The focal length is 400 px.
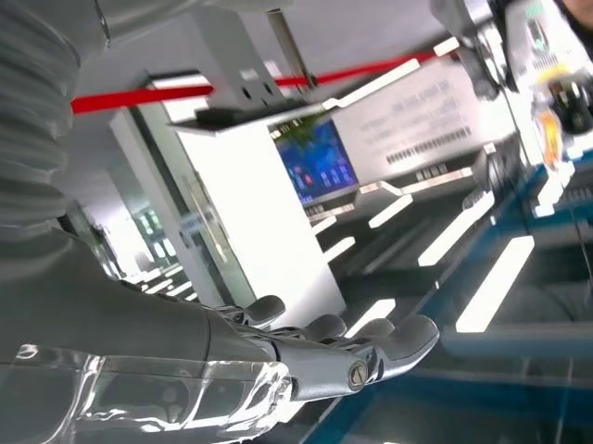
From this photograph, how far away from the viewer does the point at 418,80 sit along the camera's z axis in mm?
6830

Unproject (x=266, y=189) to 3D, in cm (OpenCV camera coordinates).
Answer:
(-27.3, -31.0, 381.3)

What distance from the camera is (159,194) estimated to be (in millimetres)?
3984

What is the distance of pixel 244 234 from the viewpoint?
3.545 m

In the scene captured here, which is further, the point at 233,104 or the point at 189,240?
the point at 189,240

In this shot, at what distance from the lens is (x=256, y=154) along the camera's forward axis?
382.2 cm

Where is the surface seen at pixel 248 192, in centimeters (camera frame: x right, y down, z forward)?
(-42.1, -26.3, 366.8)

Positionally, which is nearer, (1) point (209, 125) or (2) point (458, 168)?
(1) point (209, 125)

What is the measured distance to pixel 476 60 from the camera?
169.4 centimetres

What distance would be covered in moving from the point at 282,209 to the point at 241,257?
26.69 inches

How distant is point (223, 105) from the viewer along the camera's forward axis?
4.627ft

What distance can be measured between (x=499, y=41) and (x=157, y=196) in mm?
3299

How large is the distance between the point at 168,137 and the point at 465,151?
203.01 inches

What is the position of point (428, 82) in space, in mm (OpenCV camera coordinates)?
(2291, -2418, 6739)

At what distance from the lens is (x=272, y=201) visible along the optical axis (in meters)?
3.828

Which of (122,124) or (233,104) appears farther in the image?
(122,124)

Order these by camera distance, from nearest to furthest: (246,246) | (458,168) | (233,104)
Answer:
(233,104), (246,246), (458,168)

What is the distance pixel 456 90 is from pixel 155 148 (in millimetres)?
5067

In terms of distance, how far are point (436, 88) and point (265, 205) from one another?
14.851 ft

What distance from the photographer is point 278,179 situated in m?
3.929

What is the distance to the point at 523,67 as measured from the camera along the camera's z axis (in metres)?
1.577

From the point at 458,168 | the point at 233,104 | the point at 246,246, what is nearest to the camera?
the point at 233,104

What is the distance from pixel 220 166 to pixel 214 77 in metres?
2.199
